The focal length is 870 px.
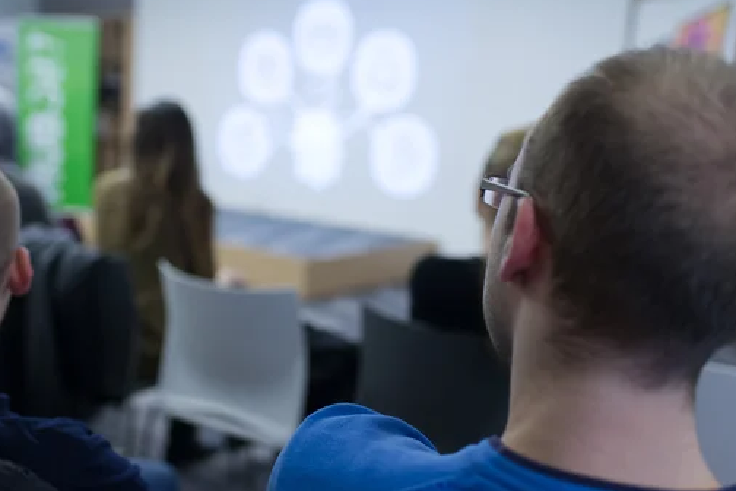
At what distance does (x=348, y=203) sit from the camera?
18.3 ft

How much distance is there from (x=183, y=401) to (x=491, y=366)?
0.96 m

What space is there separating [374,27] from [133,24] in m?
2.90

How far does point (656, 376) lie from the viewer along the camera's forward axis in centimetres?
57

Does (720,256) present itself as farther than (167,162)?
No

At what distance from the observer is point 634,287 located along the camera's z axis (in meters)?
0.55

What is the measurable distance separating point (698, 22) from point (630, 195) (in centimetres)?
289

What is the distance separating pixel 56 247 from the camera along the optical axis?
1860 millimetres

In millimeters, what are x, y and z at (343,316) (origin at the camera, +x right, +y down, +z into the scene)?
(-87, 256, 3147)

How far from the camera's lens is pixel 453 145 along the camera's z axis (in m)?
5.01

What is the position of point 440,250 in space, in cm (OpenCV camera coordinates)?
(41, 3, 496)

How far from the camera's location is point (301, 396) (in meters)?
2.17

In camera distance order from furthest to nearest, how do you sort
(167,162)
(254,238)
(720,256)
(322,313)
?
(254,238), (322,313), (167,162), (720,256)

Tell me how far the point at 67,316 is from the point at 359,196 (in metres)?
3.74

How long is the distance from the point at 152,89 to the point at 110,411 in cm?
385

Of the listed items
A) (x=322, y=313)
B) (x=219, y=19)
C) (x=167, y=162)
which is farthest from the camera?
(x=219, y=19)

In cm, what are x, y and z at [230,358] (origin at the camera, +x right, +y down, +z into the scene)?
(-35, 29, 222)

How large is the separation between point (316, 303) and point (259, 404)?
1372mm

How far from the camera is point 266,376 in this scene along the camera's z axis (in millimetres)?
2201

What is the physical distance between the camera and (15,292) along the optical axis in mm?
1101

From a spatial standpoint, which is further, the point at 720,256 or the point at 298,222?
the point at 298,222

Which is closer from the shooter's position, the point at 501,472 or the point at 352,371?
the point at 501,472

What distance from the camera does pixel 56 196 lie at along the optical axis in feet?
21.2
